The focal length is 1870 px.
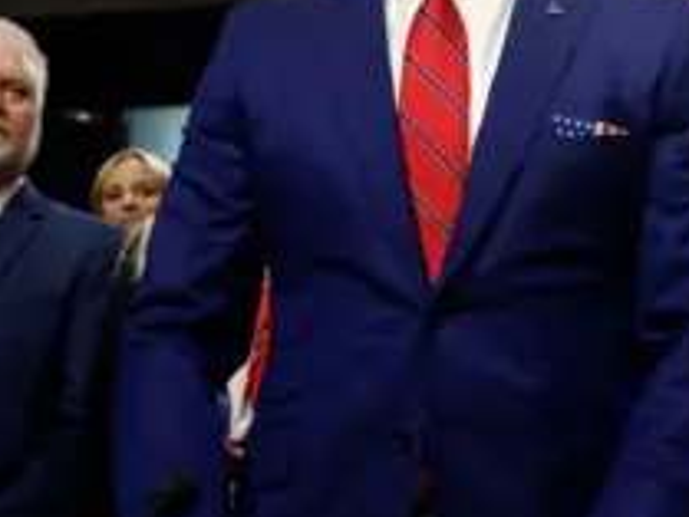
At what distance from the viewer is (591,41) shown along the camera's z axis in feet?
5.43

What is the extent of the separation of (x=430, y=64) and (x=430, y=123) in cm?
6

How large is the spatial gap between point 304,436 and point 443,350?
140 mm

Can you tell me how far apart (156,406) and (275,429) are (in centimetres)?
10

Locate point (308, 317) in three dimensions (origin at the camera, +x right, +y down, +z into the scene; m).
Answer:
(-0.03, 0.05, 1.61)

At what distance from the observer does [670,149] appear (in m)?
1.62

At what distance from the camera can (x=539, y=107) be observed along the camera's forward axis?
161cm

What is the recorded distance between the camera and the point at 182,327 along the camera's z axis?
1.65 metres

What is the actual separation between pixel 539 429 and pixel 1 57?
1926mm

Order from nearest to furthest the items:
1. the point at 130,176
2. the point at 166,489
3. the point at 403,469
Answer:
the point at 166,489
the point at 403,469
the point at 130,176

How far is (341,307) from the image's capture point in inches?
62.9

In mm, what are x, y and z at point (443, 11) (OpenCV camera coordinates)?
(90, -226, 1702)

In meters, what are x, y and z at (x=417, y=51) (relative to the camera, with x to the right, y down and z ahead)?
(0.07, -0.19, 1.69)

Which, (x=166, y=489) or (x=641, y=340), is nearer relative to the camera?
(x=166, y=489)

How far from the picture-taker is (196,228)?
1681mm

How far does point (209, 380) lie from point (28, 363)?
1204 mm

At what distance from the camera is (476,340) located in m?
1.55

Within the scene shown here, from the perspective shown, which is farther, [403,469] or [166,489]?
[403,469]

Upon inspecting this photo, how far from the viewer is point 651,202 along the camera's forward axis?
161cm

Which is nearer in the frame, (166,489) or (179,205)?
(166,489)

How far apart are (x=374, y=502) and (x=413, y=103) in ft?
1.18

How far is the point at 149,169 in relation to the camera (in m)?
4.16

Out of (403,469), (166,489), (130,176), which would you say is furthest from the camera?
(130,176)
